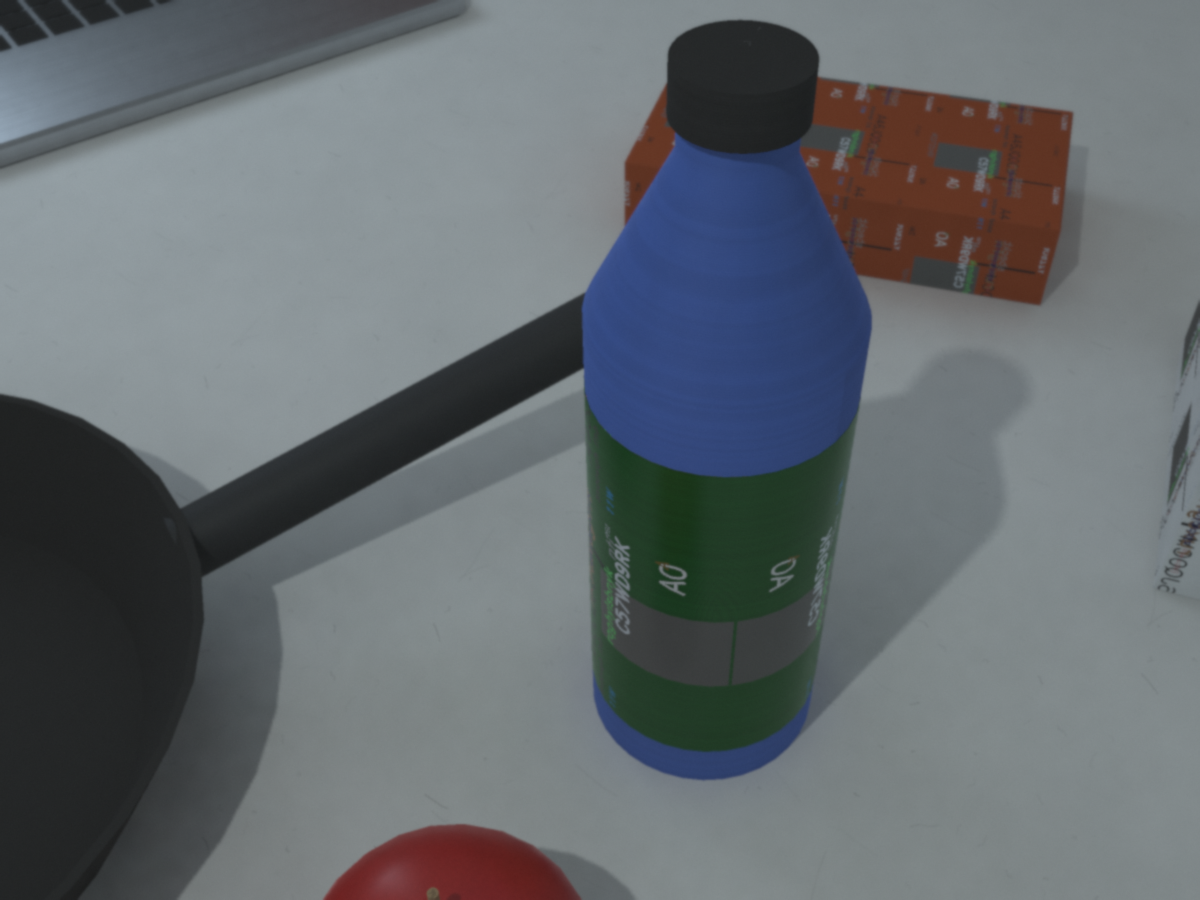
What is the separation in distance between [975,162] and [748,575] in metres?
0.293

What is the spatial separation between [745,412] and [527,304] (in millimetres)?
273

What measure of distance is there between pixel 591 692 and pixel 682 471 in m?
0.132

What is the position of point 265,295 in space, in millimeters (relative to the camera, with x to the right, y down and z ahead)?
(-138, -64, 557)

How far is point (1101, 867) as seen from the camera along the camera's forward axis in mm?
371

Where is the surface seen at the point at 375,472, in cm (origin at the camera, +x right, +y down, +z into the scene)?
(-7.0, 0.7, 42.1)

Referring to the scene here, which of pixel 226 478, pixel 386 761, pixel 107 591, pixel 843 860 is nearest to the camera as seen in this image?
pixel 843 860

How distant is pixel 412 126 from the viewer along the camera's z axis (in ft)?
2.130

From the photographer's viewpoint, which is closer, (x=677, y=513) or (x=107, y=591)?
(x=677, y=513)

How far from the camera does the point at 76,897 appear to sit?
359 millimetres

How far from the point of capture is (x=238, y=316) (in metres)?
0.548

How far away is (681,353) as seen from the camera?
0.287 m

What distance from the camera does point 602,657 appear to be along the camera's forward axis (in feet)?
1.252

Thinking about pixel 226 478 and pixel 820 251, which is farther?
pixel 226 478

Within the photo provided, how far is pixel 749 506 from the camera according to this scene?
311 millimetres

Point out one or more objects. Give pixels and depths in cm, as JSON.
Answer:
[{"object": "bottle", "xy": [720, 417], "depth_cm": 29.1}]

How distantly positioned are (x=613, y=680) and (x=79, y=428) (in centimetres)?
19.5

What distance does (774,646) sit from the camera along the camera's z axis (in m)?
0.353
